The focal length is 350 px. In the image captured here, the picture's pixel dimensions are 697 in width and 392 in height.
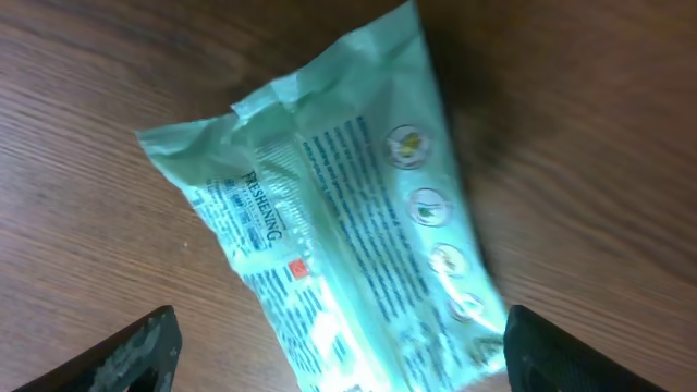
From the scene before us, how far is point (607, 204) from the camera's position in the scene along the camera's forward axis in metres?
0.118

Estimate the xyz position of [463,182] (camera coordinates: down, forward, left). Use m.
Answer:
(-0.004, 0.118, -0.039)

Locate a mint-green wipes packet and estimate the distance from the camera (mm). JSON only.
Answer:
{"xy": [349, 218], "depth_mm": 98}

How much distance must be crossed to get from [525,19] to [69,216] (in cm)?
16.7

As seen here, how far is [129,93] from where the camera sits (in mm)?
113

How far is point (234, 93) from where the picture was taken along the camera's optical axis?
11.2cm

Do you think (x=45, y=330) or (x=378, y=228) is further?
(x=45, y=330)

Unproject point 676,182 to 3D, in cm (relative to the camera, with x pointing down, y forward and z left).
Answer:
(-0.4, 11.5, -10.9)

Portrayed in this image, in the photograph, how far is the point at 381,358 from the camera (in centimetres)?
11.1

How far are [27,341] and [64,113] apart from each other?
0.104 metres

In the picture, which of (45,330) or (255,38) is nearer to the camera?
(255,38)

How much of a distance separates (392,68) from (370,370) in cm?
9.1

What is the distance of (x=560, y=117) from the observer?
0.110 m

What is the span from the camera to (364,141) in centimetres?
9.4

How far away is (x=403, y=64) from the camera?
9.2cm

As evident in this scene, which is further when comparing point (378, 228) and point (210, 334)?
point (210, 334)

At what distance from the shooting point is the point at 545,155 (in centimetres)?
11.4

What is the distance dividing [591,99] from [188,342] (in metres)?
0.171
